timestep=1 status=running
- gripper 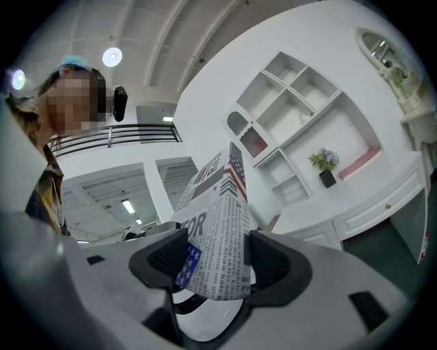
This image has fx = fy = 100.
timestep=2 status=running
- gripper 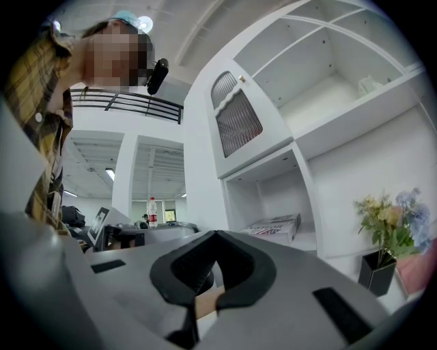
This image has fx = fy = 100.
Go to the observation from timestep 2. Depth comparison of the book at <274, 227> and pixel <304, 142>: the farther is the book at <274, 227>.
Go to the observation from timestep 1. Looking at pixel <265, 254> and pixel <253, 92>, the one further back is pixel <253, 92>.
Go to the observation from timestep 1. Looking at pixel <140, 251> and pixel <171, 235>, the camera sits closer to pixel <140, 251>.
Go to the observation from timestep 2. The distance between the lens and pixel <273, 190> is 490 mm.
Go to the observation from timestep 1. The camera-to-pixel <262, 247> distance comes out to 69 mm.
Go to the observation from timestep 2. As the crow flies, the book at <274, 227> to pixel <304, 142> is 274 mm.
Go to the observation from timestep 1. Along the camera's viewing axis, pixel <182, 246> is 81 mm out.
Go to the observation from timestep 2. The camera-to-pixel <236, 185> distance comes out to 446 mm.
